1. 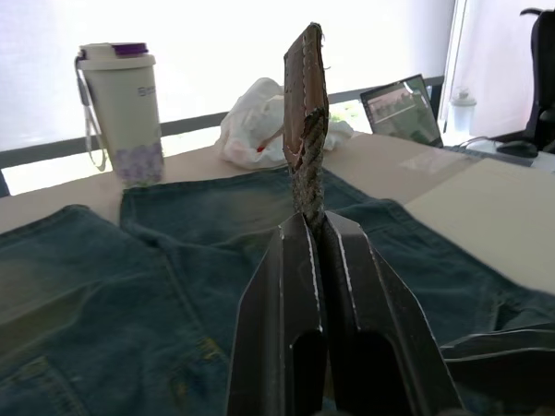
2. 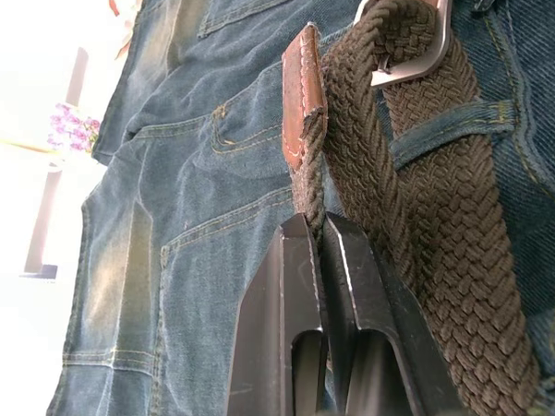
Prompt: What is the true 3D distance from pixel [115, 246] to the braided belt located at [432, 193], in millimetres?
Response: 312

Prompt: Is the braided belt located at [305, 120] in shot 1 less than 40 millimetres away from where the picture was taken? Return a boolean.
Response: False

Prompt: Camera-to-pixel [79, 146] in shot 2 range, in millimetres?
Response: 449

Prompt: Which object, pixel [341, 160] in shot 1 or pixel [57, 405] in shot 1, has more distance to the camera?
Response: pixel [341, 160] in shot 1

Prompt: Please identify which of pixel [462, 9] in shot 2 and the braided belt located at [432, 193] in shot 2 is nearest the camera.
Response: braided belt located at [432, 193] in shot 2

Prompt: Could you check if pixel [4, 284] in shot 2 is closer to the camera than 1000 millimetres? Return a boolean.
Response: True

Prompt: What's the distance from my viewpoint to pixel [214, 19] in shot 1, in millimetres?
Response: 789

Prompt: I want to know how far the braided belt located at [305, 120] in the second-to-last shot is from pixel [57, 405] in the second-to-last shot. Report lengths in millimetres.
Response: 232

